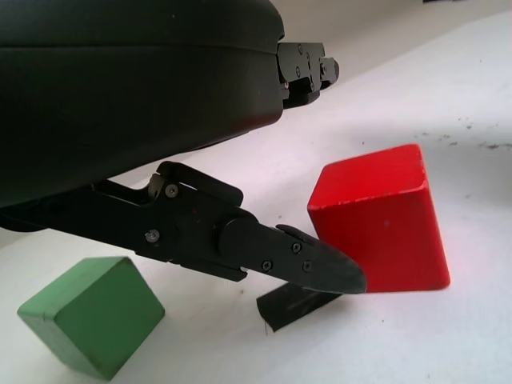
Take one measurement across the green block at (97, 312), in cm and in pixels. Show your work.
Actual size ~ 5.5 cm
Endpoints: (62, 274), (134, 351)
Size in the image = sqrt((134 - 62)**2 + (351 - 274)**2) = 105 px
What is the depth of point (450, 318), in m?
0.111
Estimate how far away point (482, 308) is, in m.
0.110
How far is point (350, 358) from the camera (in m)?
0.114
